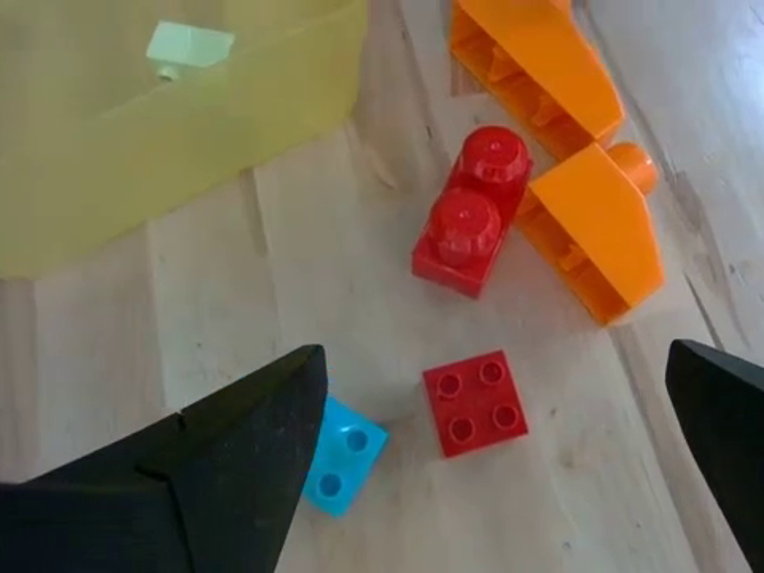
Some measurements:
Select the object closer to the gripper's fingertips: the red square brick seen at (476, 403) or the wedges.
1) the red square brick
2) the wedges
1) the red square brick

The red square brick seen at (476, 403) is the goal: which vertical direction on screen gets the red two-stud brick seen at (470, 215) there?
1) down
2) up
1) down

